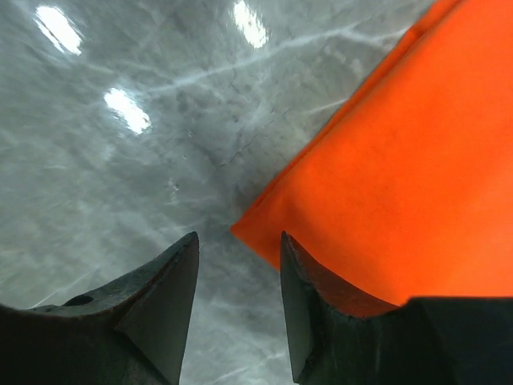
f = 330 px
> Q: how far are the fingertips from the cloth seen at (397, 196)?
About 81 millimetres
